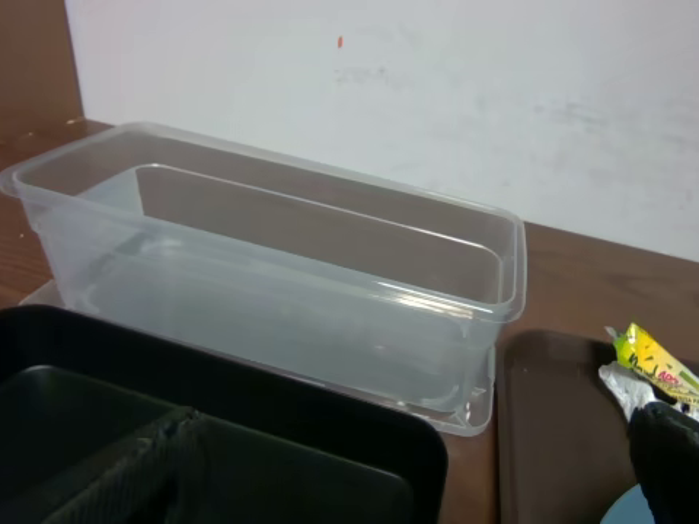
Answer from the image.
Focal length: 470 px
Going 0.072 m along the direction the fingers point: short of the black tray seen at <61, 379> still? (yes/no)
Yes
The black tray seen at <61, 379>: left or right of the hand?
Left
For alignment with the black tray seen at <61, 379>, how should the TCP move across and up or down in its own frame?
Left by 0.218 m, down by 0.118 m
